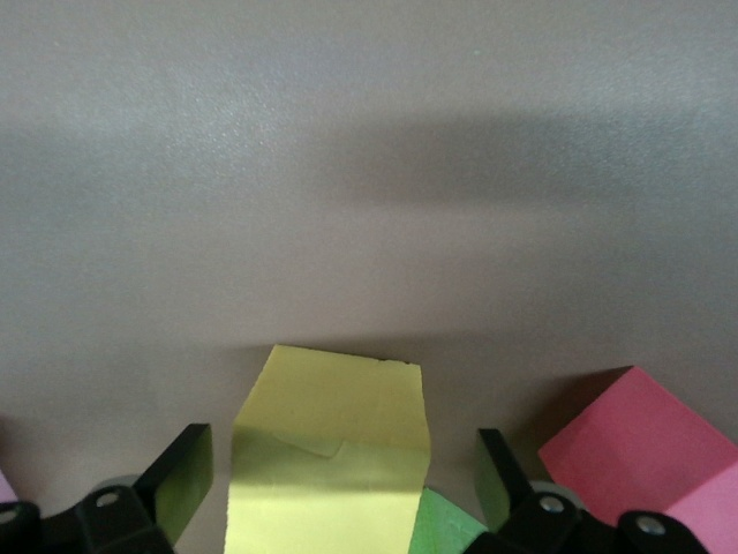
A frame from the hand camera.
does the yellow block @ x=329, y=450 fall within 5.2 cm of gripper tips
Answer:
Yes
